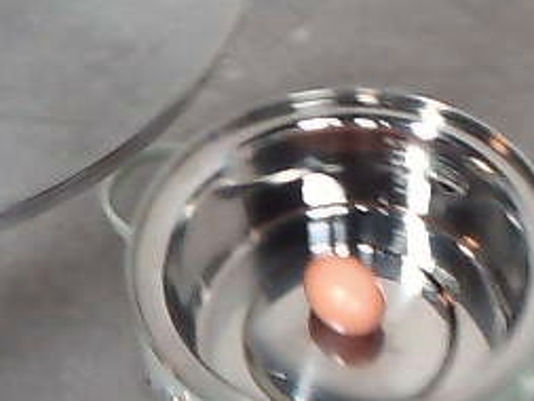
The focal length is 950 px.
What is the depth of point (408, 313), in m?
0.608
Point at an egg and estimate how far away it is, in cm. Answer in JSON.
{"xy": [342, 290], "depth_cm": 54.7}
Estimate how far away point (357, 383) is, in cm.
58.2
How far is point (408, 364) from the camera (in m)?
0.588
